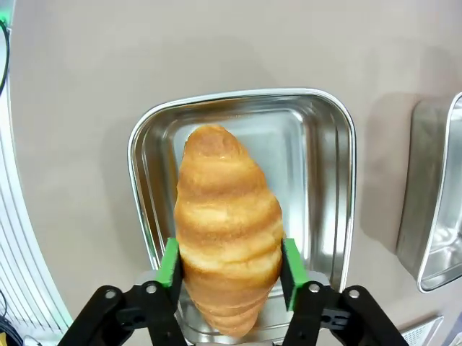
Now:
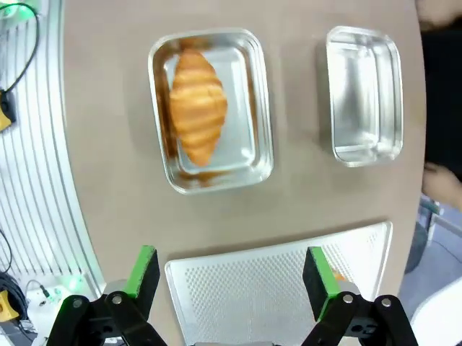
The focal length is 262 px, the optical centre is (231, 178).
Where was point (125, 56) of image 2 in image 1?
[97, 116]
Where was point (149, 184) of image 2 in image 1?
hidden
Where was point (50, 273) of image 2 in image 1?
[50, 329]
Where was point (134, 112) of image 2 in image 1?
[120, 210]
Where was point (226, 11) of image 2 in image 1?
[277, 34]
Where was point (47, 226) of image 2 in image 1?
[39, 286]
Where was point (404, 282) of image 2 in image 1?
hidden
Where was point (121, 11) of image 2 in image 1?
[90, 32]
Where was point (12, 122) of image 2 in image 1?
out of view
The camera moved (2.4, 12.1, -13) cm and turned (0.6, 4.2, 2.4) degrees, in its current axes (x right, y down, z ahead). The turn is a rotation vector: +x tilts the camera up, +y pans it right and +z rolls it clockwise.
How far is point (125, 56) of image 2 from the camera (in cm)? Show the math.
Same point in image 1: (97, 116)
Lens distortion: too large to triangulate
Depth ≈ 30.1 cm
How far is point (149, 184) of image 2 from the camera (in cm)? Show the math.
Same point in image 1: hidden, so can't triangulate
Depth ≈ 35.0 cm
